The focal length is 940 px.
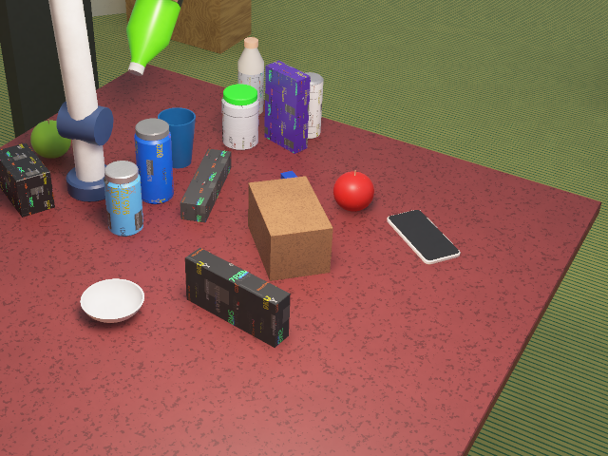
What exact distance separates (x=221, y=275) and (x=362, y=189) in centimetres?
38.7

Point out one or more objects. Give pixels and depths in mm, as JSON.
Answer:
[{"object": "phone", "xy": [423, 237], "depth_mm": 1710}]

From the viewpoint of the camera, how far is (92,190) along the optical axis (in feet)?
5.755

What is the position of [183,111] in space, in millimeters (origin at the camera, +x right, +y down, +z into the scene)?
(-239, -231, 1872)

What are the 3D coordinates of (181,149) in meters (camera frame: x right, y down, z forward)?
(-0.240, -0.154, 1.853)

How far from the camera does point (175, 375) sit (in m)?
1.409

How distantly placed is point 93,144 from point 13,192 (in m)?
0.168

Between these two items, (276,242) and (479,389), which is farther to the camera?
(276,242)

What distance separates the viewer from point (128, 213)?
65.15 inches

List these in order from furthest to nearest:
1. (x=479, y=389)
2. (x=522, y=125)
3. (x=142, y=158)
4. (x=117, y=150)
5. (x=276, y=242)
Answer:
(x=522, y=125), (x=117, y=150), (x=142, y=158), (x=276, y=242), (x=479, y=389)

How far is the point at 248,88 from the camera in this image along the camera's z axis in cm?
191.4

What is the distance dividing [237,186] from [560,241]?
619 millimetres

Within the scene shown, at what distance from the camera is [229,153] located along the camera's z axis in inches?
73.31

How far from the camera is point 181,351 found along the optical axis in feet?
4.767

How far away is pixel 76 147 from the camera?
1.728 metres

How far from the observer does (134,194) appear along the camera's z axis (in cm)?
164.1

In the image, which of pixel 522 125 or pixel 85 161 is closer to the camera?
pixel 85 161

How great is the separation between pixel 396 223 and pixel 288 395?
0.479 meters
